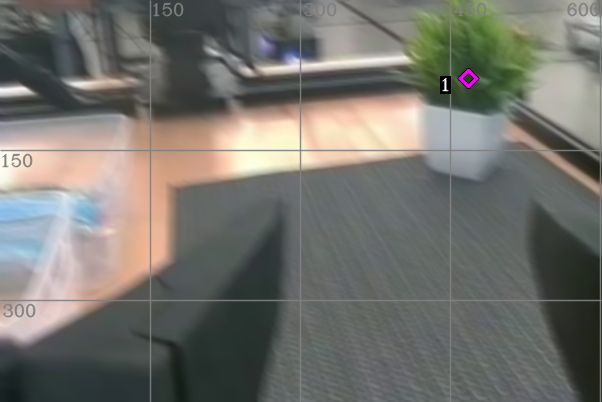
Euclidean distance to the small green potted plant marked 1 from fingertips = 41.6 cm.
